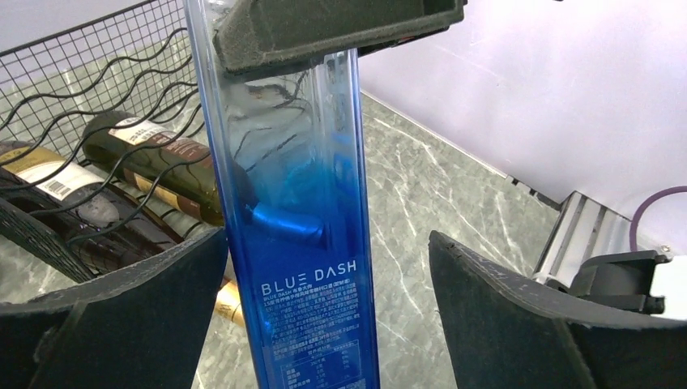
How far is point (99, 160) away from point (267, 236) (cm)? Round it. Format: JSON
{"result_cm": 33}
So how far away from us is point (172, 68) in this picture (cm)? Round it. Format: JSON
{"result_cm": 57}
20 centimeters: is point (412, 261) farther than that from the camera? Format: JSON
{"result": true}
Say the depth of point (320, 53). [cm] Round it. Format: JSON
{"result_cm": 12}
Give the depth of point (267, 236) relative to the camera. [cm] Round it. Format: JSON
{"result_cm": 14}
